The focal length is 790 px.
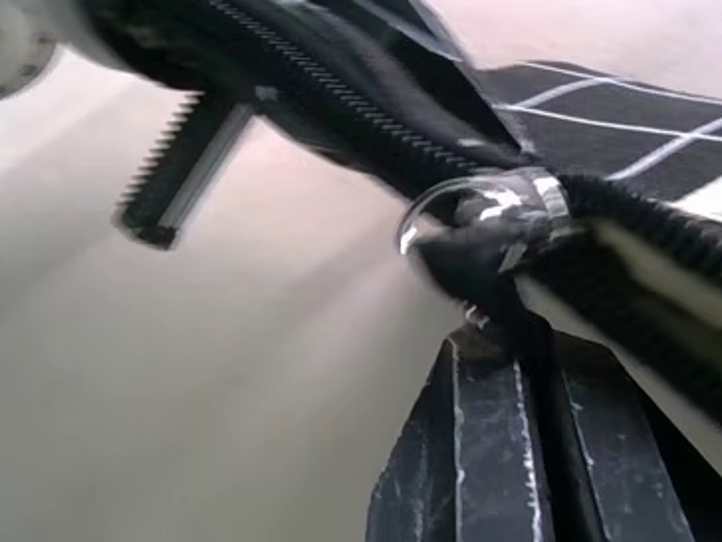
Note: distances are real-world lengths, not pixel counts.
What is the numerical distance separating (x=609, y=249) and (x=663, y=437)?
0.022 metres

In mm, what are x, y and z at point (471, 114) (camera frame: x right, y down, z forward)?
(14, -20, 98)

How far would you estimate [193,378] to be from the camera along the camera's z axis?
22.7 centimetres

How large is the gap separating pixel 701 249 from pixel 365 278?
0.146 meters

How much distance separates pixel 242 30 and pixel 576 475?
0.077 meters

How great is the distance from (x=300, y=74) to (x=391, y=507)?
0.198 ft

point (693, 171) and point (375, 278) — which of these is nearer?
point (693, 171)

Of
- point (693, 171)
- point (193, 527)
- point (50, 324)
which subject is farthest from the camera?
point (50, 324)

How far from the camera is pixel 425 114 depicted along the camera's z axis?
0.093 metres

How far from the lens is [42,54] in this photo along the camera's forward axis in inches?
9.83

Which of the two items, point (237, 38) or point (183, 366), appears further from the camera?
point (183, 366)

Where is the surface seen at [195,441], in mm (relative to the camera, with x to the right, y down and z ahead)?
(-43, 45, 215)

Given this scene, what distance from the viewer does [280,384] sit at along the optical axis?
211 millimetres

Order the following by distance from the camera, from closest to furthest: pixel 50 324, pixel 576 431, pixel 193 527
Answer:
1. pixel 576 431
2. pixel 193 527
3. pixel 50 324

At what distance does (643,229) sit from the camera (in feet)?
0.248

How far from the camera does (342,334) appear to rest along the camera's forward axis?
209 millimetres

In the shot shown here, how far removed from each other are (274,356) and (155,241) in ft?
0.190

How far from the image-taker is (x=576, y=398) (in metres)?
0.071

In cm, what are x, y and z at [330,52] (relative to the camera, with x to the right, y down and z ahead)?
(-0.4, -2.9, 10.4)

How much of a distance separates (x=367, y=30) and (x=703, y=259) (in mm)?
57

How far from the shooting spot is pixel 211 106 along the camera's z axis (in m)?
0.161

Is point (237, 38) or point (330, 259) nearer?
point (237, 38)

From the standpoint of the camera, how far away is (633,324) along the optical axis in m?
0.079
